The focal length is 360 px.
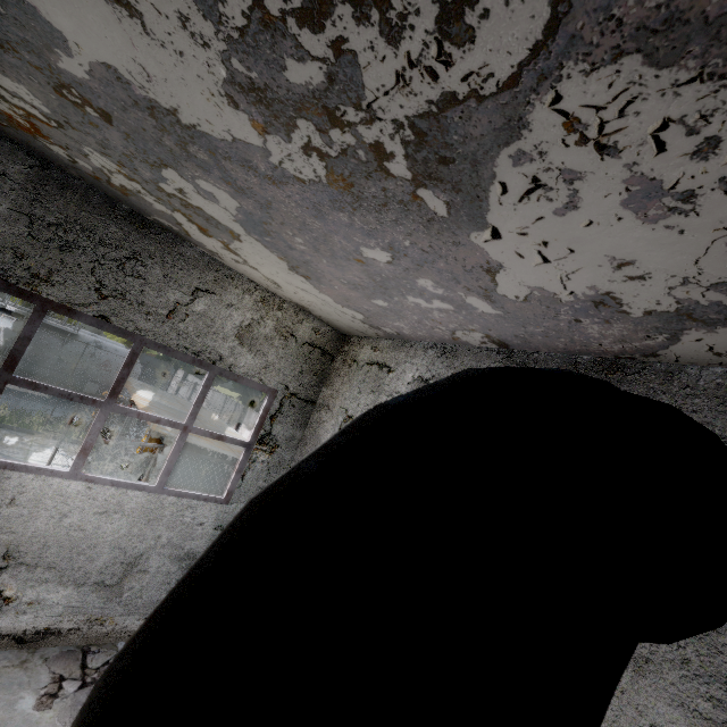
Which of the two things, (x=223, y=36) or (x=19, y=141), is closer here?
(x=223, y=36)

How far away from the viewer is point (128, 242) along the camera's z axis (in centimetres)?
585

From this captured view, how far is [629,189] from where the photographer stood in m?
2.09

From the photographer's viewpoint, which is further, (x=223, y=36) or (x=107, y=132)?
(x=107, y=132)

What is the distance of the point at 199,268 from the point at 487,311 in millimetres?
5052

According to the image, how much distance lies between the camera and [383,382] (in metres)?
7.00

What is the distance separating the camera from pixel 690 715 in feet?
9.48

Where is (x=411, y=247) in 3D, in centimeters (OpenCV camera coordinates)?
(48, -116, 363)

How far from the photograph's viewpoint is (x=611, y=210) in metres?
2.28

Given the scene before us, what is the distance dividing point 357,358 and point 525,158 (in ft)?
19.5

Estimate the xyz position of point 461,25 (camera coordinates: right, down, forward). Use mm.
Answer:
(441, -1516, 1631)

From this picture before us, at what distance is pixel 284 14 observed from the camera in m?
1.89

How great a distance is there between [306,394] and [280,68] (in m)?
6.50

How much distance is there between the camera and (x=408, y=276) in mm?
4305

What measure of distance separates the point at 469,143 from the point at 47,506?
7.36 metres

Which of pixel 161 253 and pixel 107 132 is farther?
pixel 161 253

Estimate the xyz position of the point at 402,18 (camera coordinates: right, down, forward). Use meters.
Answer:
(0.18, -1.61, 1.70)

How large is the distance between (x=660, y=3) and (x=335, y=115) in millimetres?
1690

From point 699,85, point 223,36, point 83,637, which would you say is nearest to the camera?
point 699,85

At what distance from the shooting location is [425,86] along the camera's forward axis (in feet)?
6.47

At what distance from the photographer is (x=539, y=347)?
4.83 meters

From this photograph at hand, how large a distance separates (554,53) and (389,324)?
16.2 feet

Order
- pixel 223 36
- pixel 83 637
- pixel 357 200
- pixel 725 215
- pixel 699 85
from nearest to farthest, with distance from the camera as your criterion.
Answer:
pixel 699 85 < pixel 725 215 < pixel 223 36 < pixel 357 200 < pixel 83 637
